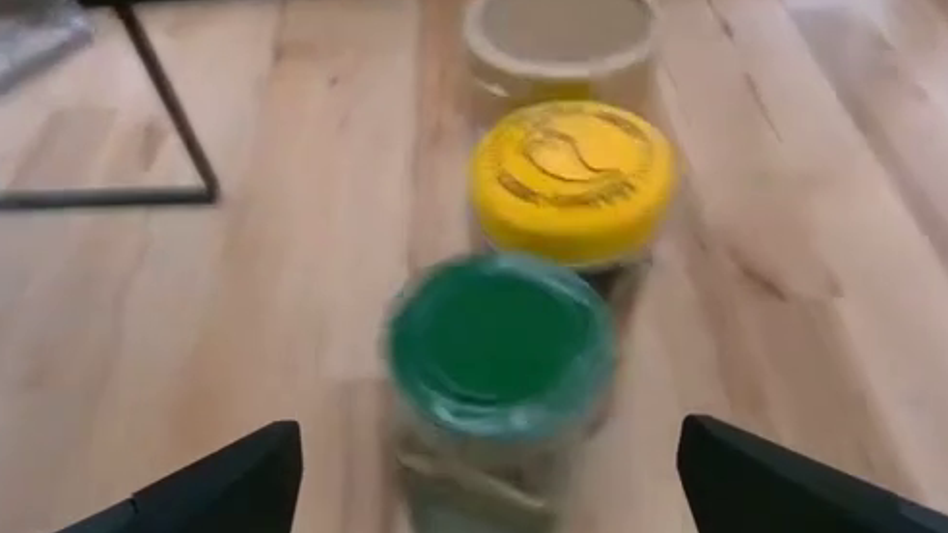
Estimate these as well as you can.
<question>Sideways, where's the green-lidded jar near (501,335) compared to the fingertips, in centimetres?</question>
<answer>Right 0.2 cm.</answer>
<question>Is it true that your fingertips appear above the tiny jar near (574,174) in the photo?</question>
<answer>No.</answer>
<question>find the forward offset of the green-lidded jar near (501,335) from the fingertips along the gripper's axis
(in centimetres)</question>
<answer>1.9 cm.</answer>
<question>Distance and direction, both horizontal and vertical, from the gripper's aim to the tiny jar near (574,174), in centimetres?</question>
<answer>Right 2.0 cm and up 4.3 cm.</answer>
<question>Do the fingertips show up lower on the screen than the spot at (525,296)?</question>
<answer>Yes.</answer>
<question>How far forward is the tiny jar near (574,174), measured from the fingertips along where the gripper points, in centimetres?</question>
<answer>4.9 cm.</answer>
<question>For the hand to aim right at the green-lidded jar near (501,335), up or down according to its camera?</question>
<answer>Up.</answer>
